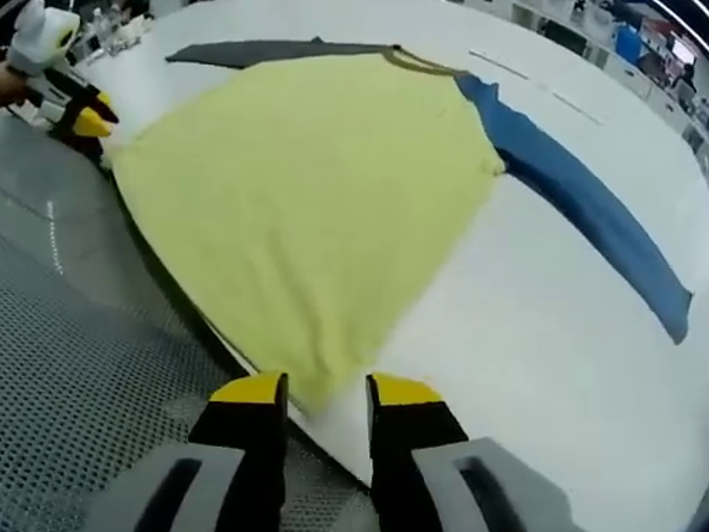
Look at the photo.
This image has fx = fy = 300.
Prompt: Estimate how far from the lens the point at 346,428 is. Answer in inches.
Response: It's about 5.6 inches away.

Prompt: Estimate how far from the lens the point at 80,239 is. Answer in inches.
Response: It's about 8.0 inches away.

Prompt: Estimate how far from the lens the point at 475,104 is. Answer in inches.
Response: It's about 11.5 inches away.

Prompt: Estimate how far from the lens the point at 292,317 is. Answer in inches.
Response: It's about 6.7 inches away.

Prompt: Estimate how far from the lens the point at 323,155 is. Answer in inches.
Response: It's about 9.5 inches away.

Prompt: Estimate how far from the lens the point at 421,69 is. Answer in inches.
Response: It's about 13.3 inches away.

